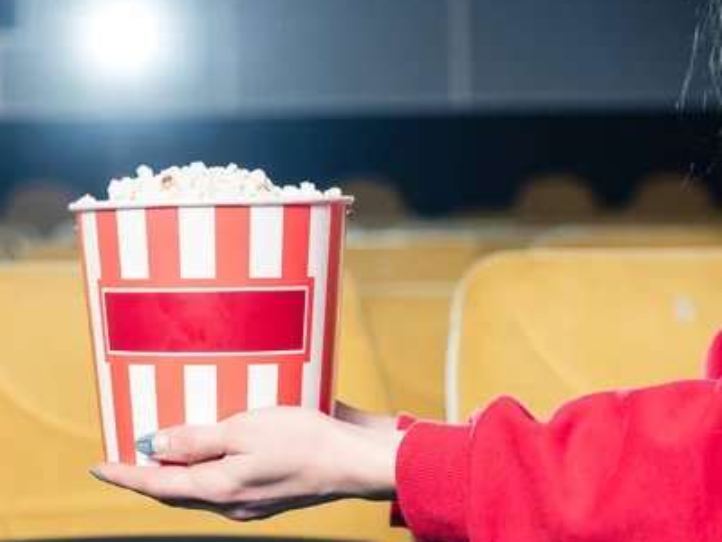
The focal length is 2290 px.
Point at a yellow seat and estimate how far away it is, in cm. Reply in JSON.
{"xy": [29, 432], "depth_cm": 196.0}
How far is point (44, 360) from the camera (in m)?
1.987
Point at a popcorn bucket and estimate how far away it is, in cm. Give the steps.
Position in the image: (208, 309)
Endpoints: (96, 360), (342, 252)
Size in the image = √((342 − 96)² + (360 − 252)²) = 269 px
Physical size ≈ 15.6 cm
Distance = focal length × physical size / size in the image = 2290 × 15.6 / 269 = 132.8 cm
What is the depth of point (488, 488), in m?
1.345
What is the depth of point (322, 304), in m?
1.341
